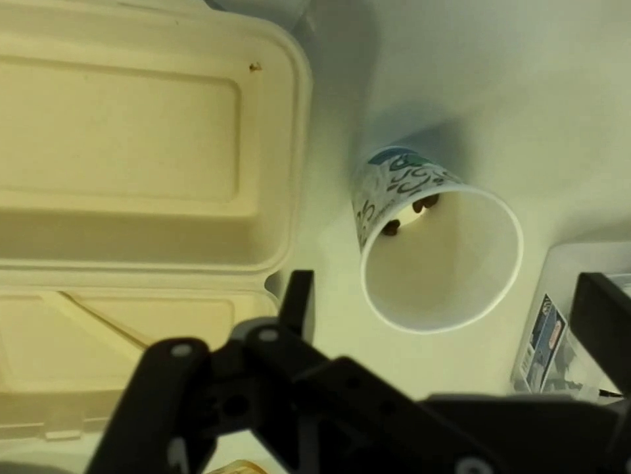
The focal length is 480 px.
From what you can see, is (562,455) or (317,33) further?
(317,33)

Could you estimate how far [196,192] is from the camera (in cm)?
32.9

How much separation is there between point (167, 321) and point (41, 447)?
16.9 cm

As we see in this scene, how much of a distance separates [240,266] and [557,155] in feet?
0.791

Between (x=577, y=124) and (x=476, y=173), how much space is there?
80mm

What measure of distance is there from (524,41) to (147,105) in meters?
0.241

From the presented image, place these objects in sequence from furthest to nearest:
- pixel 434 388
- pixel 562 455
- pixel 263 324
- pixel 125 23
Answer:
pixel 434 388
pixel 125 23
pixel 263 324
pixel 562 455

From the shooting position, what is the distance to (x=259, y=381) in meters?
0.113

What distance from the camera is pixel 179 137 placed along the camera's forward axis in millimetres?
311

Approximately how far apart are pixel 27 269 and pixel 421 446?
0.971 ft

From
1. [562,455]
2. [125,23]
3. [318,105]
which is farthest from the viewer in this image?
[318,105]

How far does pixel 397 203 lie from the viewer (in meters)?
0.237

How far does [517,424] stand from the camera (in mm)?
86

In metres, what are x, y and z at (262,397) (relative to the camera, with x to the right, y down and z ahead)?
(-0.012, 0.038, 0.116)

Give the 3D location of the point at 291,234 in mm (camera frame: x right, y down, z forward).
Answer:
(-15, -2, 312)

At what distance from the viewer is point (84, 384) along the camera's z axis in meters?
0.392

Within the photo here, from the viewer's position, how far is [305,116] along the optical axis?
0.908ft

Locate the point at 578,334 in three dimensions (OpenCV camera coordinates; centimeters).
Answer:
(8.6, 3.2, 15.2)

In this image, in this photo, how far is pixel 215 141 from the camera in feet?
1.030

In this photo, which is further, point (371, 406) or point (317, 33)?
point (317, 33)

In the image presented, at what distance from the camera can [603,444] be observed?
0.263 feet

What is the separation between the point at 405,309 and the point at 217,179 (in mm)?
150
